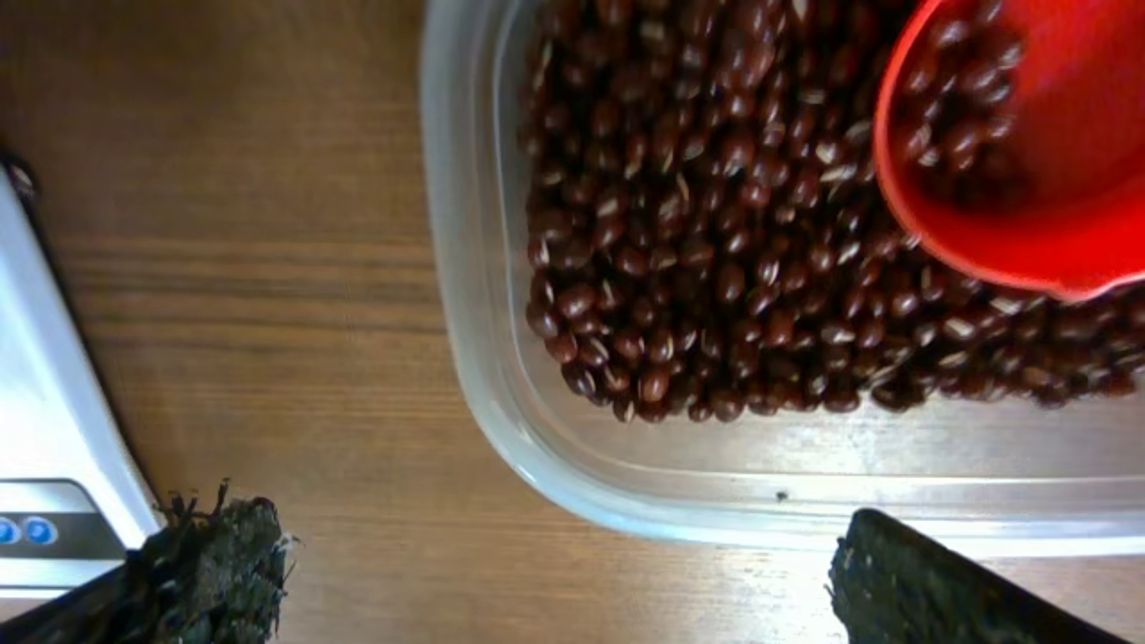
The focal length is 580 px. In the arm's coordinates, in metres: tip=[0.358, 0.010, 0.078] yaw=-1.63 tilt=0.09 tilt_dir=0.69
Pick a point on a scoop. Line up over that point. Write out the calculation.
Scoop: at (1060, 244)
Going straight down, the gripper lands at: (570, 489)
Offset right in the picture ≈ 0.085 m
Offset up in the picture ≈ 0.043 m
Picture right, in the arm's axes = (cos(yaw), sin(yaw)) = (cos(-1.63), sin(-1.63)) = (-0.059, -0.998)
Picture up, in the arm's axes = (-sin(yaw), cos(yaw)) = (0.998, -0.059)
Move = offset right × picture right + offset up × picture up = 0.085 × (-0.059, -0.998) + 0.043 × (0.998, -0.059) = (0.038, -0.087) m
Target = tip + move = (0.358, 0.010) + (0.038, -0.087) = (0.396, -0.077) m
Distance to move = √(0.038² + (-0.087)²) = 0.095 m
Lined up to begin with (within 0.02 m)? 0.095 ≥ 0.02, so no
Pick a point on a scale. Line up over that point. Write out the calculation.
Scale: at (77, 501)
Going straight down, the gripper lands at: (570, 489)
Offset right in the picture ≈ -0.166 m
Offset up in the picture ≈ -0.057 m
Picture right, in the arm's axes = (cos(yaw), sin(yaw)) = (cos(-1.63), sin(-1.63)) = (-0.059, -0.998)
Picture up, in the arm's axes = (-sin(yaw), cos(yaw)) = (0.998, -0.059)
Move = offset right × picture right + offset up × picture up = -0.166 × (-0.059, -0.998) + (-0.057) × (0.998, -0.059) = (-0.047, 0.169) m
Target = tip + move = (0.358, 0.010) + (-0.047, 0.169) = (0.311, 0.179) m
Distance to move = √((-0.047)² + 0.169²) = 0.175 m
Lined up to begin with (within 0.02 m)? 0.175 ≥ 0.02, so no
